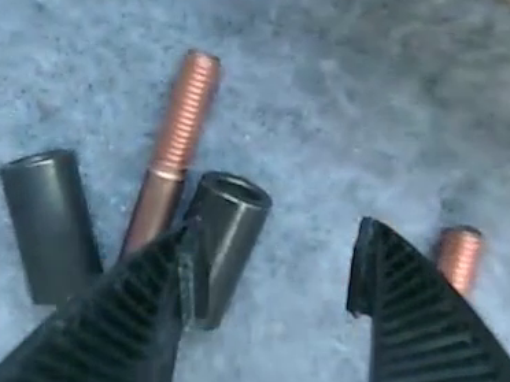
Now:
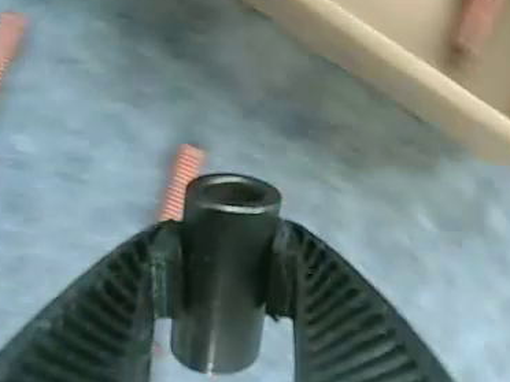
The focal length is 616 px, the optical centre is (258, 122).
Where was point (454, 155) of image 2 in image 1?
out of view
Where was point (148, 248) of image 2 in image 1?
on the gripper
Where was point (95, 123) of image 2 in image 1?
[322, 198]
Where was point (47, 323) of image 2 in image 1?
on the gripper
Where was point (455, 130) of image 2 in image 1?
out of view
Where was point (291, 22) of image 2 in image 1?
out of view
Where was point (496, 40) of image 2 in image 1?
out of view
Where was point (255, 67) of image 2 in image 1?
out of view
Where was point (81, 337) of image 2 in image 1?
on the gripper
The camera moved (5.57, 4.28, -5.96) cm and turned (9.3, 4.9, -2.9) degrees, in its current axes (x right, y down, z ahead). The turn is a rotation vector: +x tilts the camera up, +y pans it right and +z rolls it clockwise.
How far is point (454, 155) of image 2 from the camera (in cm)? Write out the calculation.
In image 1: out of view, so can't triangulate
Estimated depth ≈ 20.3 cm
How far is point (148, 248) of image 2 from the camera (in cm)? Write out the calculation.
In image 1: it moves with the camera, so can't triangulate
Estimated depth ≈ 11.4 cm
